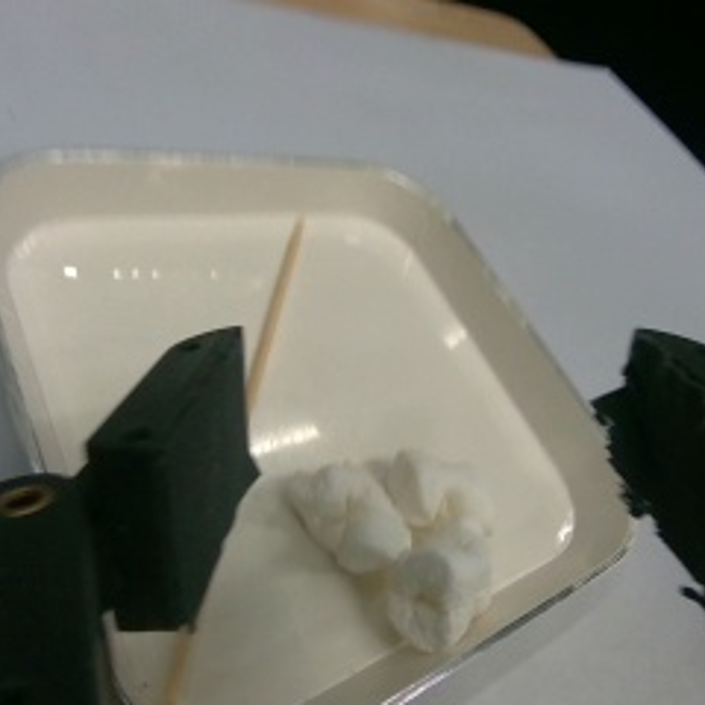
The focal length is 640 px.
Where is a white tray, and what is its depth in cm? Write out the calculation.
Position in the image: (127, 242)
Endpoints: (141, 154), (454, 669)
Size in pixels = sqrt((454 - 141)^2 + (669 - 154)^2) = 603 px
True size: about 15.3 cm
Distance = focal length * true size / size in pixels = 640 * 15.3 / 603 = 16.2 cm
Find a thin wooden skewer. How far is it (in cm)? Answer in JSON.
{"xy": [183, 650], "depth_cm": 12.4}
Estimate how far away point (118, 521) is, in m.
0.069
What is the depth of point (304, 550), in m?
0.147
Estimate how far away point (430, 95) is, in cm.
32.6
